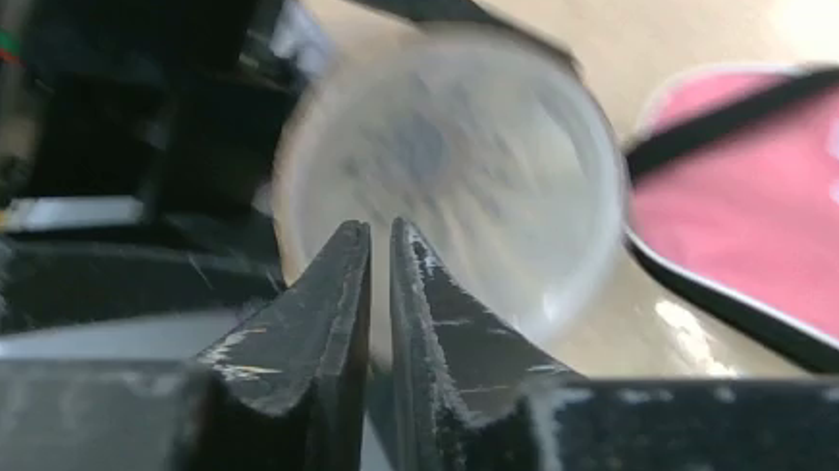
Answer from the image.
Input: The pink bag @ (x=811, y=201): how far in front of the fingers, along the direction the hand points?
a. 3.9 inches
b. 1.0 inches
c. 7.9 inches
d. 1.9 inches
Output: a. 3.9 inches
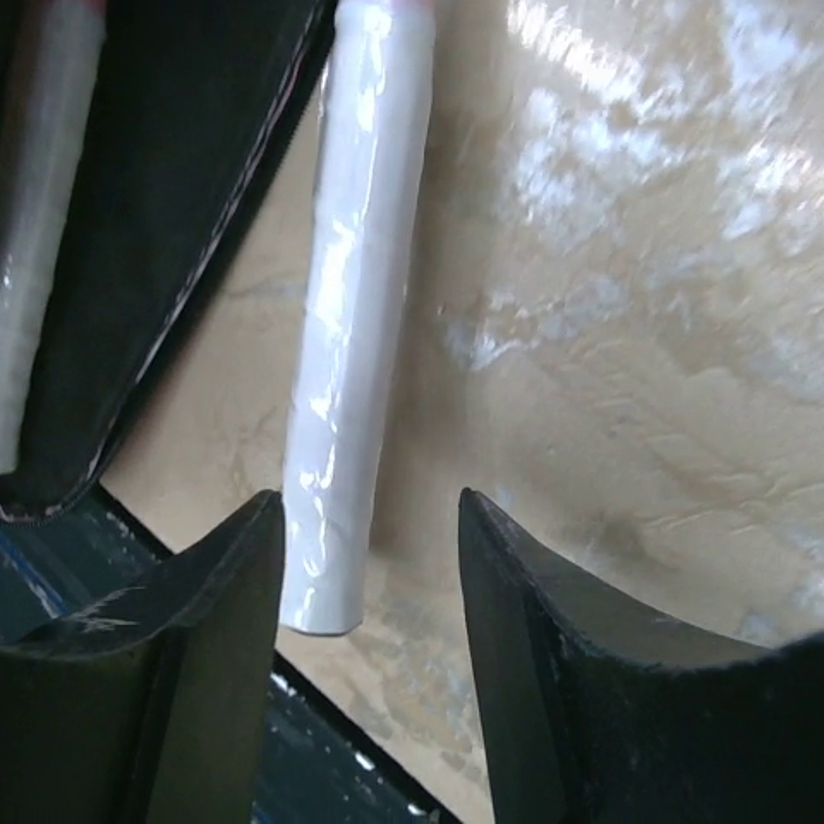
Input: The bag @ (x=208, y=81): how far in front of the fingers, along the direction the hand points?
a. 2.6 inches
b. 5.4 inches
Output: b. 5.4 inches
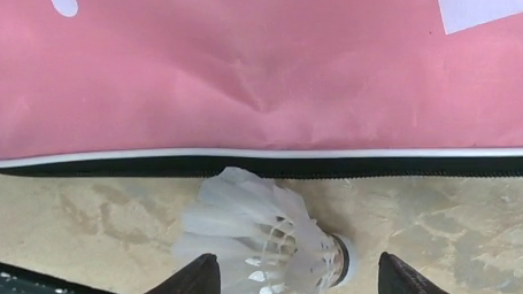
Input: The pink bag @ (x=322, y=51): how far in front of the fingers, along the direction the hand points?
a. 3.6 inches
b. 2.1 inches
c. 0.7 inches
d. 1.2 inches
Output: b. 2.1 inches
